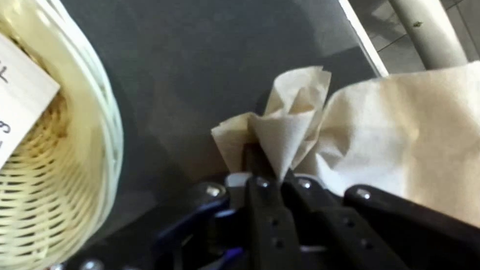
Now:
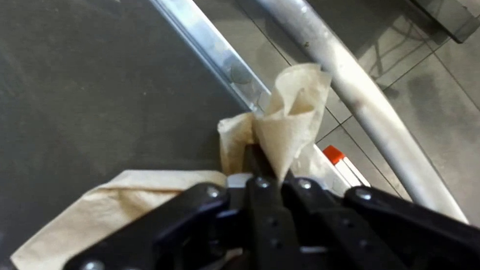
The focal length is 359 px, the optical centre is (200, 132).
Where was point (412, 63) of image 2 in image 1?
hidden
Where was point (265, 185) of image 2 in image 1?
on the gripper
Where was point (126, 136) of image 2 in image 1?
hidden
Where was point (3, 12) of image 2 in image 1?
out of view
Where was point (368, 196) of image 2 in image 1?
on the gripper
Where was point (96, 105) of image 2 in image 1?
[250, 87]
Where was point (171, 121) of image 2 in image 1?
hidden
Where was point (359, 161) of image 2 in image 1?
hidden
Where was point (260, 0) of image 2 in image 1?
out of view
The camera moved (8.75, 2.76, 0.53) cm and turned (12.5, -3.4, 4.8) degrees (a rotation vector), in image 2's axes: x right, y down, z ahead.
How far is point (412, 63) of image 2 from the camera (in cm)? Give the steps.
Match in image 1: hidden, so can't triangulate
Depth ~ 98.7 cm
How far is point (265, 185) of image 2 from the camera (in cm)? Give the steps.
Match in image 1: it moves with the camera, so can't triangulate
Depth ~ 12.6 cm
